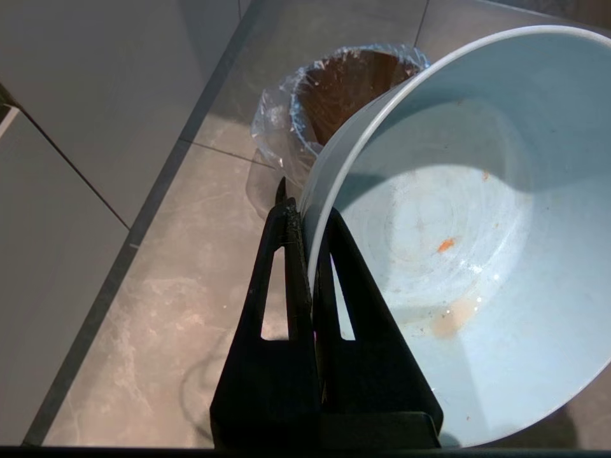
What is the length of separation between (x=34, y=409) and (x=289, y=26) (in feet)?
3.005

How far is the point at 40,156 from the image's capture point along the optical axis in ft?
1.333

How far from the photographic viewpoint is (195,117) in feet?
2.892

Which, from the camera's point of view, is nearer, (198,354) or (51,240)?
(51,240)

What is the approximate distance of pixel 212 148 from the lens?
86.0cm

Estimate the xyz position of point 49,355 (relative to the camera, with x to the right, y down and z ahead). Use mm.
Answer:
(-353, 175, 533)

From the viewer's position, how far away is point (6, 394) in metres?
0.466

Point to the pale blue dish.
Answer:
(496, 242)

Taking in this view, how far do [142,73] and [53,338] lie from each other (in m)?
0.382

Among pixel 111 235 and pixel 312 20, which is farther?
pixel 312 20

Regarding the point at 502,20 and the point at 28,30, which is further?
the point at 502,20

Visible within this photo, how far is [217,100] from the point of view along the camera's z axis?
0.900 meters

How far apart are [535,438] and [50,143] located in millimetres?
825

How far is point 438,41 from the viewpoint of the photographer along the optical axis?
39.00 inches

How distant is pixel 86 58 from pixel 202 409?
0.544 meters

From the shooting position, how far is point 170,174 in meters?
0.825

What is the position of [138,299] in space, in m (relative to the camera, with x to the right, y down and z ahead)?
(-0.305, 0.128, 0.722)

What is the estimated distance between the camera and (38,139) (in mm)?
396
